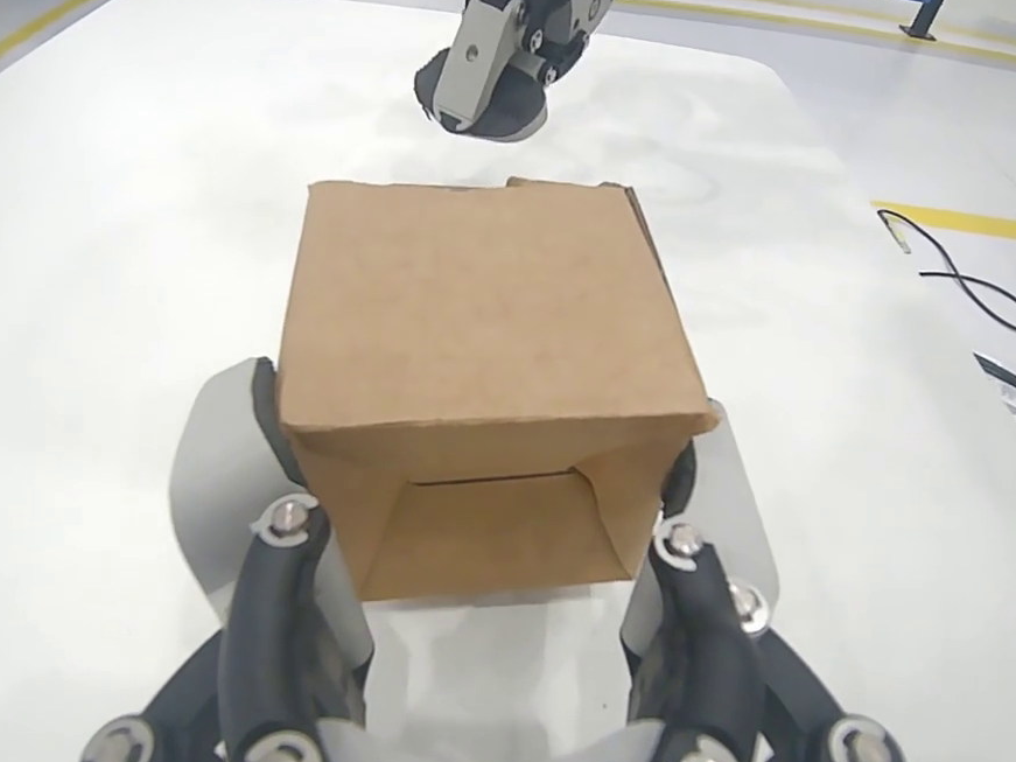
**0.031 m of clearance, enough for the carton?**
no

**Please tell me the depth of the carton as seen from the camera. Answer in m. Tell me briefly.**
Somewhere near 0.104 m.

